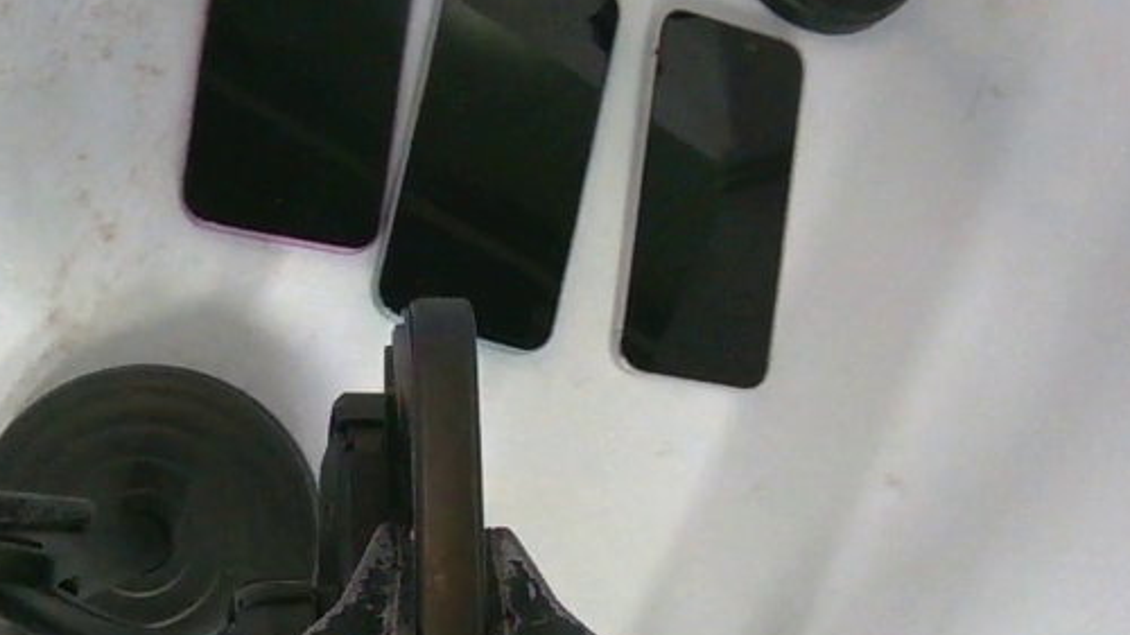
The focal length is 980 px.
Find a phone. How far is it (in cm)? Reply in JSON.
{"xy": [527, 16], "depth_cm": 36.4}
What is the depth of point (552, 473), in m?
0.377
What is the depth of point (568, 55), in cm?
37.0
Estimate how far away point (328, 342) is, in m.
0.348
